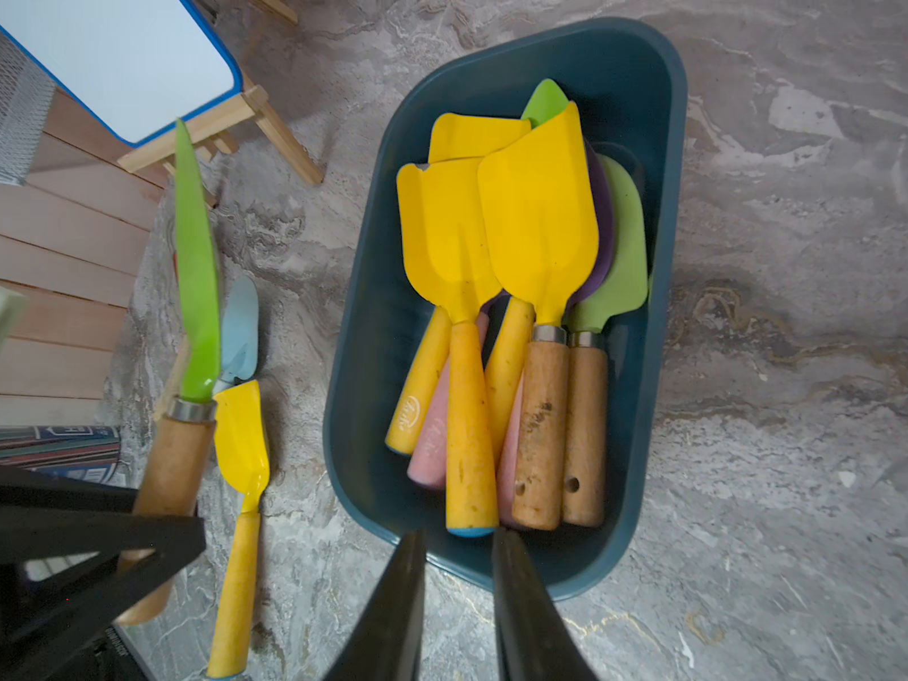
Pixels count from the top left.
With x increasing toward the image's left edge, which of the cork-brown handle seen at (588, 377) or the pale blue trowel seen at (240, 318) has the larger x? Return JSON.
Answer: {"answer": "the pale blue trowel"}
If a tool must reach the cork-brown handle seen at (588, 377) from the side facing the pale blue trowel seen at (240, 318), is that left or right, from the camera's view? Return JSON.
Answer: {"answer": "left"}
